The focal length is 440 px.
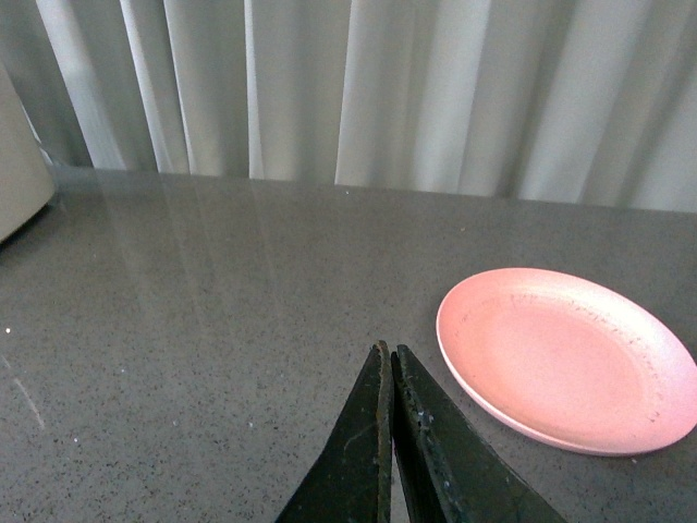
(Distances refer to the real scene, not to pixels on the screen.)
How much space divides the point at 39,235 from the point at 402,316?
0.519 metres

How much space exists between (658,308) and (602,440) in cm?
22.6

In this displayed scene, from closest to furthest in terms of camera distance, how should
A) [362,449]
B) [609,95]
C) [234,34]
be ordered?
1. [362,449]
2. [609,95]
3. [234,34]

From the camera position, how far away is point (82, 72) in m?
0.680

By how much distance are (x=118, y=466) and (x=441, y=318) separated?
297mm

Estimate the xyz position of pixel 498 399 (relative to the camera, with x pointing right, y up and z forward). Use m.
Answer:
(0.128, -0.111, 0.367)

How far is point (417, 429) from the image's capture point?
0.241 ft

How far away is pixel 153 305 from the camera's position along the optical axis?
18.79 inches

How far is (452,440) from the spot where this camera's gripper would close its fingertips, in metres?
0.034

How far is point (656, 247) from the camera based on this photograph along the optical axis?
0.590 meters

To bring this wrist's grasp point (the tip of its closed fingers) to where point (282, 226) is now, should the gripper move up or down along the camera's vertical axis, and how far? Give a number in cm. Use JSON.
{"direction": "up", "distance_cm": 8.2}

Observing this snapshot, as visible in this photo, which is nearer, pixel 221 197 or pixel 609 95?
pixel 609 95

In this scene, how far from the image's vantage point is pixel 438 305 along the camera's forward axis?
478mm

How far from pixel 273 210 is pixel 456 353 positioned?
383 mm

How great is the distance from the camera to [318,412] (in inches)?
14.17

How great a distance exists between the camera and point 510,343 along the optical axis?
423mm

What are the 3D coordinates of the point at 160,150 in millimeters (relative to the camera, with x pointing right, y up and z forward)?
(-325, 203, 750)

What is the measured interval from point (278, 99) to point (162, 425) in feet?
1.632

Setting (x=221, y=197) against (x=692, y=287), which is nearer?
(x=692, y=287)

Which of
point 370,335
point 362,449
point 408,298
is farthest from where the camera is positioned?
point 408,298

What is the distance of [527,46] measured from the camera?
581 millimetres

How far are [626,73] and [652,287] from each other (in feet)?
0.973

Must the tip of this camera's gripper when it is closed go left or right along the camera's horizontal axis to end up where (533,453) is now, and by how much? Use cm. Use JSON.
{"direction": "right", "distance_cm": 13.3}

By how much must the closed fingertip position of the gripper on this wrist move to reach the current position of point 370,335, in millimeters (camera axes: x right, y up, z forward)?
(14, -46, 336)

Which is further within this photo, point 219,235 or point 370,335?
point 219,235

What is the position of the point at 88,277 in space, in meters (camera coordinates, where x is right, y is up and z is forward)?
(-0.313, -0.011, 0.522)

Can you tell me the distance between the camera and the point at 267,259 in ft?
1.815
